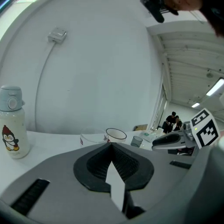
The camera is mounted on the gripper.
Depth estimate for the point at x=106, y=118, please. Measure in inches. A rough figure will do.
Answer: Roughly 22 inches.
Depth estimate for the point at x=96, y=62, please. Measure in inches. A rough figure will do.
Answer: Roughly 15 inches.
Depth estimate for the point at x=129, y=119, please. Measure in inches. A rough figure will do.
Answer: Roughly 31 inches.
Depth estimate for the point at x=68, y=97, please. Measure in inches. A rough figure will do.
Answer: Roughly 13 inches.
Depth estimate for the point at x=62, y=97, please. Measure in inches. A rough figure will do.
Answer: Roughly 12 inches.
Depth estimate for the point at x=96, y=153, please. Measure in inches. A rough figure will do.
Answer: Roughly 3 inches.
